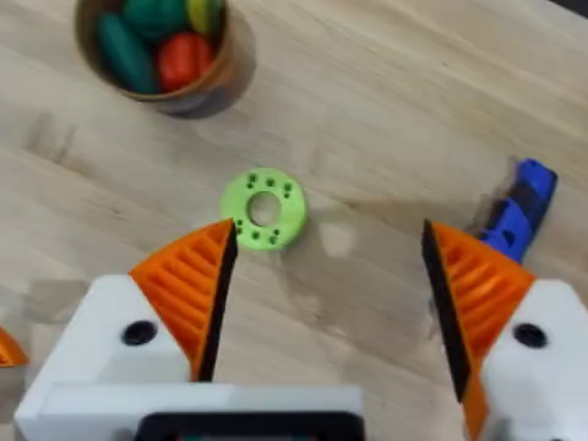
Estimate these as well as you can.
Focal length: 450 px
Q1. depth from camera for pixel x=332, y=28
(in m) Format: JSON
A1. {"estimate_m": 0.499}

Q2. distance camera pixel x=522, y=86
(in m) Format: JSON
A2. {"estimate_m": 0.491}

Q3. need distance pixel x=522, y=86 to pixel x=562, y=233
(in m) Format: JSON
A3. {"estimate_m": 0.174}

